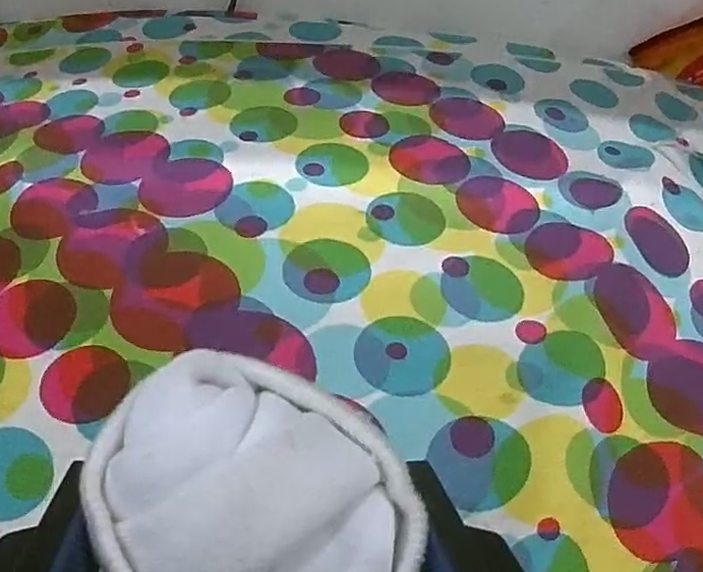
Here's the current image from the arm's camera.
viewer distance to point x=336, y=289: 0.17 m.
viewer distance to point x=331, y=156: 0.21 m.
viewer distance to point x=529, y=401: 0.15 m.
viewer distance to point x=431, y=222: 0.19 m.
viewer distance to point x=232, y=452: 0.09 m.
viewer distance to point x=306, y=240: 0.18 m.
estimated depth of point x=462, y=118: 0.24 m.
